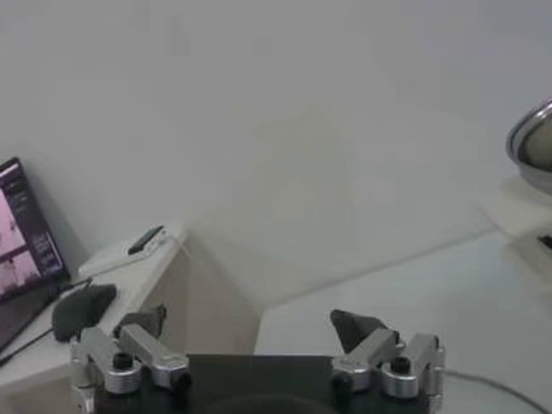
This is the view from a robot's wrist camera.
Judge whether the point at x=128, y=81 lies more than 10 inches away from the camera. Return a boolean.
True
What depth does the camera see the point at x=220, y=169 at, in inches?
27.9
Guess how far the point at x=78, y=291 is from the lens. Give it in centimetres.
54.7
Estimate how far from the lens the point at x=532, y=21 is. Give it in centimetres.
58.9
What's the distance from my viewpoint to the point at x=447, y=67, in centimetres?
62.0
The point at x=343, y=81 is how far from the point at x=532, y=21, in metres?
0.248
